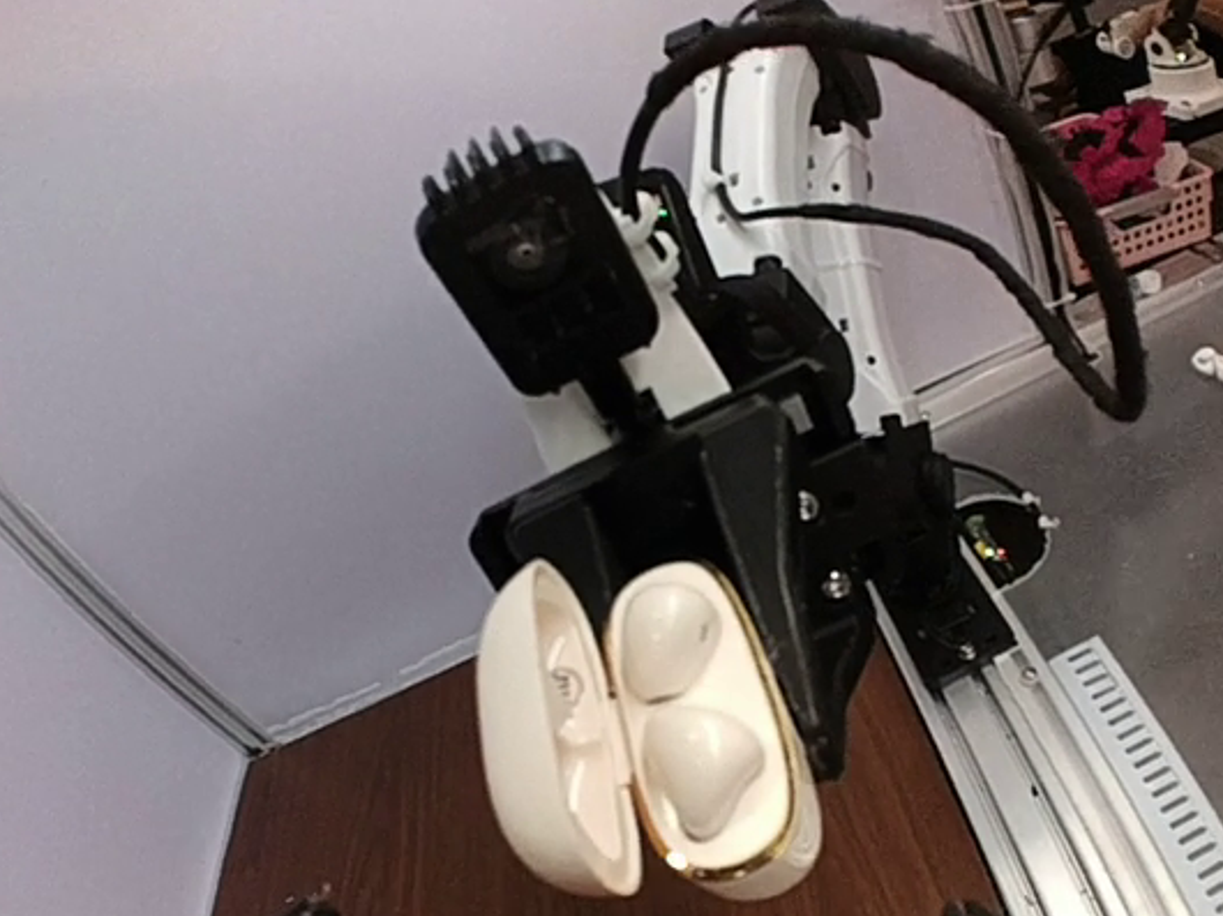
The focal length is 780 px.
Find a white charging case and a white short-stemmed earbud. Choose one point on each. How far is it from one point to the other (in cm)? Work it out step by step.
White charging case: pixel (561, 727), depth ~ 10.0 cm
White short-stemmed earbud: pixel (700, 755), depth ~ 9.7 cm
Offset across the image ~ 1.8 cm
Depth offset = 10.0 - 9.7 = 0.3 cm
Straight-line distance = sqrt(offset across the image**2 + depth offset**2) = sqrt(1.8**2 + 0.3**2) = 1.8 cm
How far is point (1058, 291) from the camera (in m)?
0.621
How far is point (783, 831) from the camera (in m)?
0.093
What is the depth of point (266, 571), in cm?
74.5
